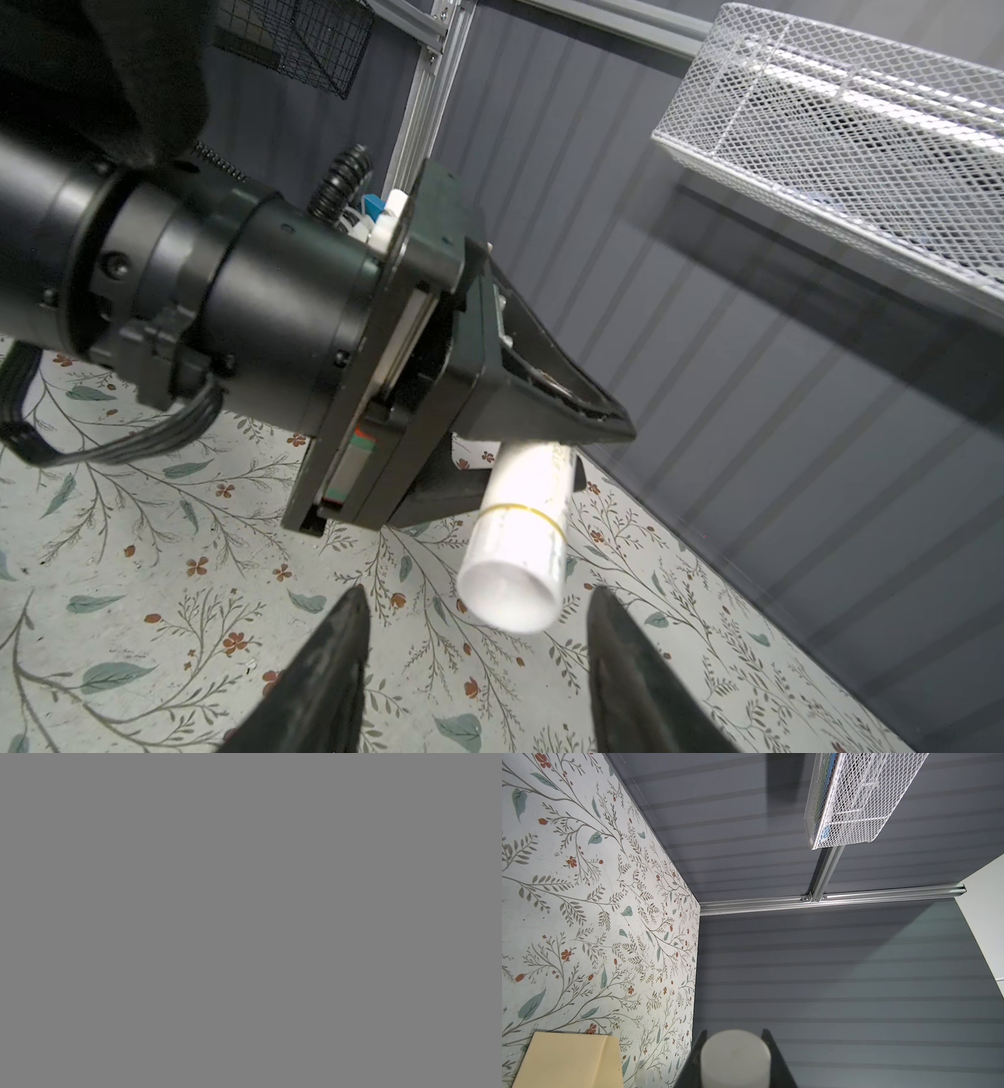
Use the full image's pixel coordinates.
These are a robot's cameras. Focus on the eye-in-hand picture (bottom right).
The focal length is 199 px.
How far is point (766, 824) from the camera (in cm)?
48.6
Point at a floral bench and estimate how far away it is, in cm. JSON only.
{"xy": [542, 904], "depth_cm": 22.5}
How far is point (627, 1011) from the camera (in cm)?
35.2
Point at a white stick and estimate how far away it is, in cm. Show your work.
Pixel: (735, 1067)
Endpoints: (700, 1067), (770, 1068)
Apparent size = √((770 − 700)² + (1068 − 1067)²) = 70 px
Physical size ≈ 2.4 cm
Depth = focal length × physical size / apparent size = 199 × 2.4 / 70 = 6.8 cm
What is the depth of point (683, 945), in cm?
60.6
